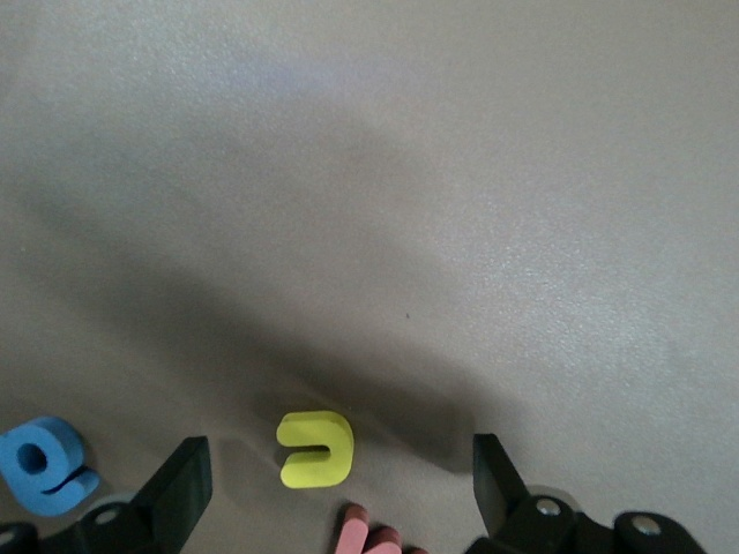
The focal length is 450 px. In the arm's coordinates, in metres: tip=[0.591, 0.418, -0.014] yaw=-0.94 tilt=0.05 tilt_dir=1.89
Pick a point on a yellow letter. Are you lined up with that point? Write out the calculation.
Yellow letter: at (338, 446)
Spot straight below the gripper: (342, 441)
Gap right in the picture ≈ 0.001 m
Gap up in the picture ≈ 0.007 m
Picture right, in the arm's axes = (cos(yaw), sin(yaw)) = (cos(-0.94), sin(-0.94)) = (0.590, -0.808)
Picture up, in the arm's axes = (-sin(yaw), cos(yaw)) = (0.808, 0.590)
Move = gap right * picture right + gap up * picture up = 0.001 * (0.590, -0.808) + 0.007 * (0.808, 0.590) = (0.006, 0.003) m
Target = tip + move = (0.591, 0.418) + (0.006, 0.003) = (0.597, 0.421) m
Distance to move = sqrt(0.006^2 + 0.003^2) = 0.007 m
Lined up (within 0.02 m)? 0.007 < 0.02, so yes
